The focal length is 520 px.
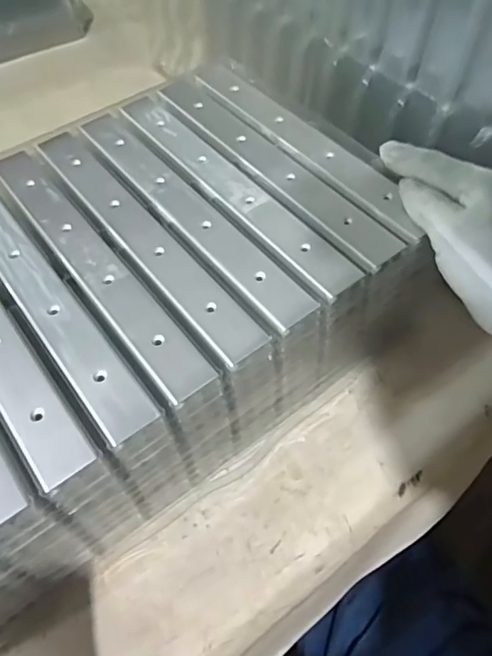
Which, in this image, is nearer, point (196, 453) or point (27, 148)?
point (196, 453)

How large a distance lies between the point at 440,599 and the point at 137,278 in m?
0.38

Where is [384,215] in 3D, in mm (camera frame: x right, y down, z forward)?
(97, -78, 362)

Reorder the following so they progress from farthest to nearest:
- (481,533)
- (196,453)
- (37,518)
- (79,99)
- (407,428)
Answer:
(481,533)
(79,99)
(407,428)
(196,453)
(37,518)

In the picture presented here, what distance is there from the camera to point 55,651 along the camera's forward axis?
12.76 inches

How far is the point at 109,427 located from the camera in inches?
10.96

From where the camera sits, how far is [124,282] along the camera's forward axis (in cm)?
33.5

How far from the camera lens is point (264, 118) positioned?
1.387 feet

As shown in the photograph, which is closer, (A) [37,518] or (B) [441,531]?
(A) [37,518]

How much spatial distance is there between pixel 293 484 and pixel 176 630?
4.73 inches

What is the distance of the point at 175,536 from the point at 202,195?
24.1cm

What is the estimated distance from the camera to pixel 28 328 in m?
0.32

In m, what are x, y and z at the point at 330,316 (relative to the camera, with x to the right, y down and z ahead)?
(0.056, -0.007, 0.342)

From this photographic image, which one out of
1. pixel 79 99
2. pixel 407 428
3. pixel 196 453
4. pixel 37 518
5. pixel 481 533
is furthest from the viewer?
pixel 481 533

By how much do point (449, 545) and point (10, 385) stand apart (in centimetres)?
102.6

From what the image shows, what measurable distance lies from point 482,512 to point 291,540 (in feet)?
2.74

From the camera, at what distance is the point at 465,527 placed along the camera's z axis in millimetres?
1047

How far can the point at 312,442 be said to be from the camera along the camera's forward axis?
39.5 centimetres

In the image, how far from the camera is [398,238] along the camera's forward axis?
0.35 m

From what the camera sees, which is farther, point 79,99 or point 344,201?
point 79,99

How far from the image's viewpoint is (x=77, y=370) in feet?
0.98

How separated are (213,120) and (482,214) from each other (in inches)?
8.89

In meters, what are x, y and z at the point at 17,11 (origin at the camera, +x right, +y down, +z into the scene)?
(-0.283, -0.394, 0.645)
